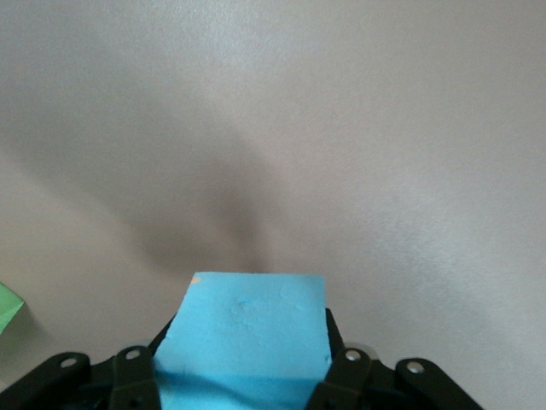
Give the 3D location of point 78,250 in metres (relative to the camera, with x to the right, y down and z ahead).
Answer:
(-0.139, 0.029, 0.230)

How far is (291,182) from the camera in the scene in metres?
0.215

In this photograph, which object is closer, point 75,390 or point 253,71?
point 75,390

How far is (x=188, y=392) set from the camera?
0.112 m

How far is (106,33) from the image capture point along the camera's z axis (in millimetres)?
195

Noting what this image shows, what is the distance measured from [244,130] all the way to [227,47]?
0.161 ft

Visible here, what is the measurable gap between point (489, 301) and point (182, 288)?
0.714 feet

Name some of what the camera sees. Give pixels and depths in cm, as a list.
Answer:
- light blue cube (243,336): 12.6 cm

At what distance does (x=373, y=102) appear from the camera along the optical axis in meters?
0.201

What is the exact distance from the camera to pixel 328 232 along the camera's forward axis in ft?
0.730

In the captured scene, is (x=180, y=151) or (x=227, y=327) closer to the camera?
(x=227, y=327)

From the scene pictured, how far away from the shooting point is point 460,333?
23.9 cm

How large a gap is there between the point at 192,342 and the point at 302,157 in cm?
12.9

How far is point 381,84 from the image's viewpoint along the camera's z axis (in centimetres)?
19.8

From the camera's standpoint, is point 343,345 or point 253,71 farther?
point 253,71

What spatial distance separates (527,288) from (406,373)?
0.605ft

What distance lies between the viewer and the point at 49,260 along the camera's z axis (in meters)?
0.233

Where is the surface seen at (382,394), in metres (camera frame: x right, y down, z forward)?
(0.034, 0.058, 0.103)
